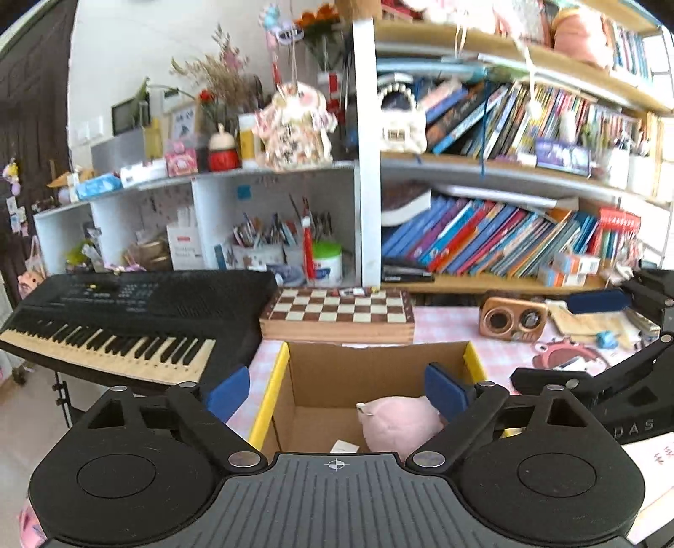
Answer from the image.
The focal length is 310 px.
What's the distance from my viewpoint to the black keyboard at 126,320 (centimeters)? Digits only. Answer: 58.4
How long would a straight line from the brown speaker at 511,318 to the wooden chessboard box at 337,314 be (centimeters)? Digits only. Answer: 33.4
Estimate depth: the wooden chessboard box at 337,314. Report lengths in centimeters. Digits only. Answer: 58.4
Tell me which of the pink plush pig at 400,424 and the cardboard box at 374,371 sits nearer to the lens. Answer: pink plush pig
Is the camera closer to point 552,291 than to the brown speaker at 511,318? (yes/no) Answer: No
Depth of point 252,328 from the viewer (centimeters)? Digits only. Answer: 57.9
